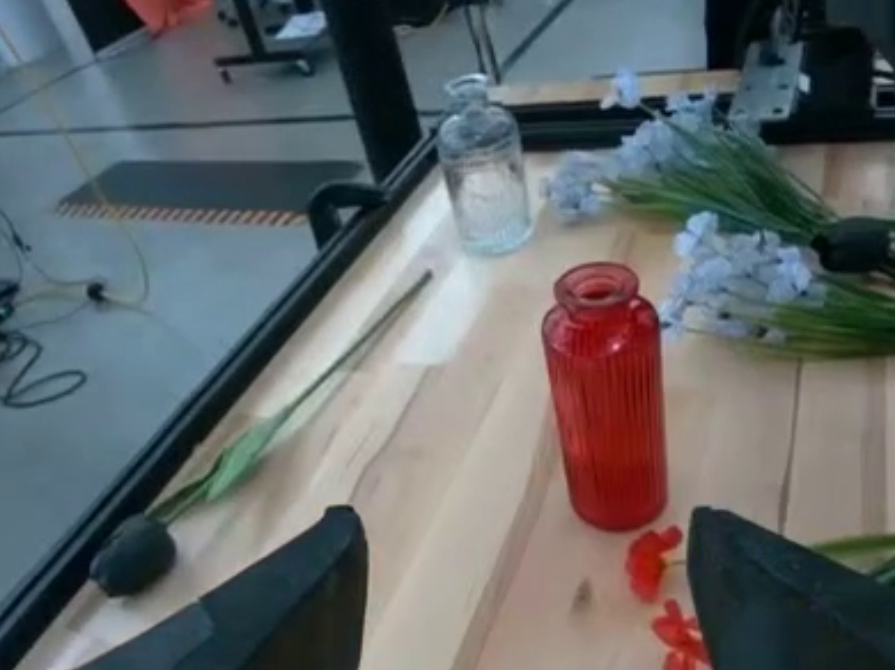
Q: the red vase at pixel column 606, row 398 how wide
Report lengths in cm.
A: about 4.7 centimetres
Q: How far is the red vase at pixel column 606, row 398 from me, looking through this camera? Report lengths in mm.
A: about 315 millimetres
